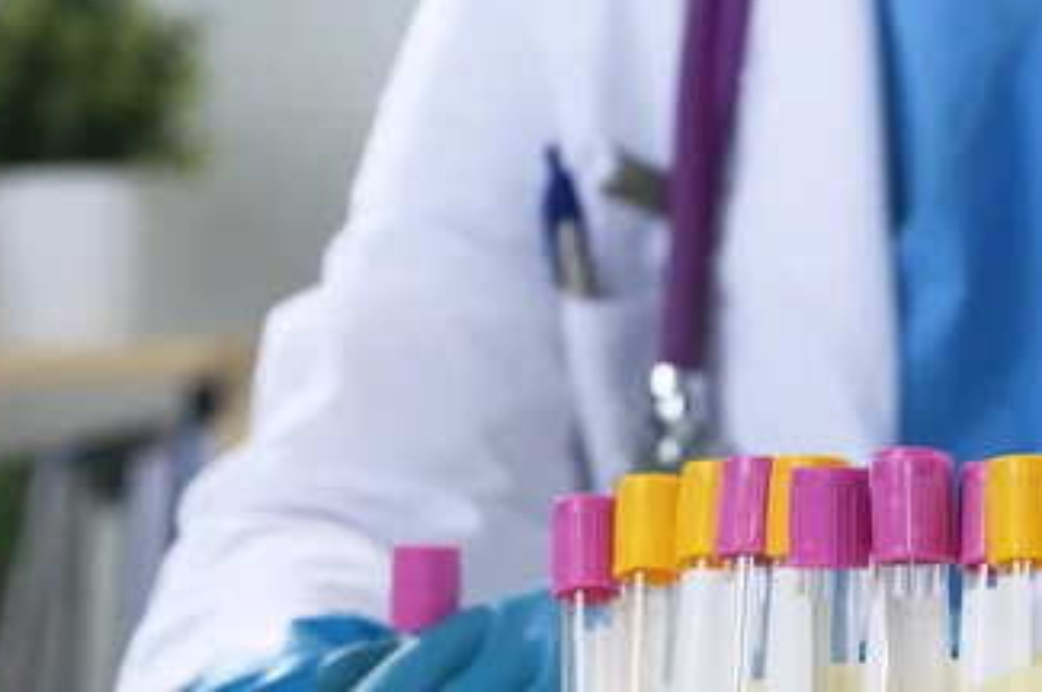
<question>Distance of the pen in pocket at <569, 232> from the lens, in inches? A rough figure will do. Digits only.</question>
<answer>59</answer>
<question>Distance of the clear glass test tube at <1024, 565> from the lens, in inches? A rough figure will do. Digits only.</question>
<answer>41</answer>
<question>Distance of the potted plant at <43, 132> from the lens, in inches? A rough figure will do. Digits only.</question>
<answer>96</answer>
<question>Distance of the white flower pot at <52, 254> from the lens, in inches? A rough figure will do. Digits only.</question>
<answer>95</answer>
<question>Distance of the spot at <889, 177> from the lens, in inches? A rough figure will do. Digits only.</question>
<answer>60</answer>
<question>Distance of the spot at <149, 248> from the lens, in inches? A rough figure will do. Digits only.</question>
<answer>99</answer>
